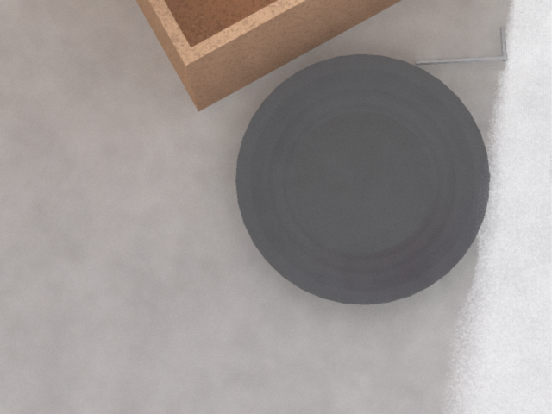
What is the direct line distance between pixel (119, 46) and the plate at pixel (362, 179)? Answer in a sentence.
Going straight from pixel (119, 46) to the plate at pixel (362, 179) covers 23 centimeters.
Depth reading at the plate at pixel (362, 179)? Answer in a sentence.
The camera sees the plate at pixel (362, 179) at a depth of 157 centimeters.
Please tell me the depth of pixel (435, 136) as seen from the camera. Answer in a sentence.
Looking through the camera, pixel (435, 136) is about 157 centimeters away.
